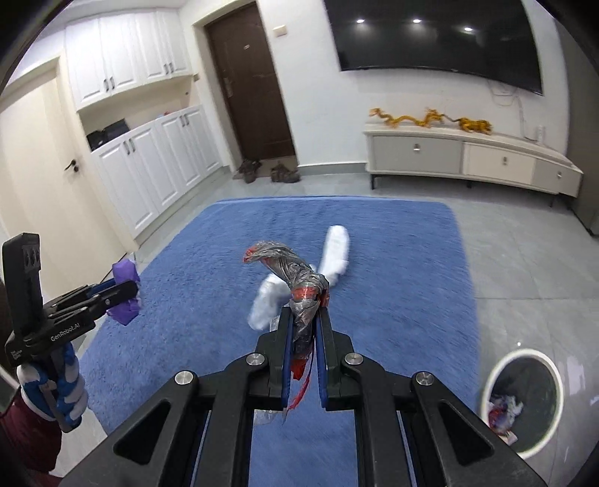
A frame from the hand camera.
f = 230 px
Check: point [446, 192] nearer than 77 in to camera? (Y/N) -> Y
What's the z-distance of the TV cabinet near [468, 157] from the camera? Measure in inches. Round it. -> I'd say 42 in.
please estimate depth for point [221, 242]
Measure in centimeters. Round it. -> The camera is 45 cm from point [221, 242].
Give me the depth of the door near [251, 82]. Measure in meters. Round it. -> I'd say 1.96 m.
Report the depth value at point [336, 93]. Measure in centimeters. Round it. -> About 135 cm.
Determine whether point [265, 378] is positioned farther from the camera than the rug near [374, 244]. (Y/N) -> N
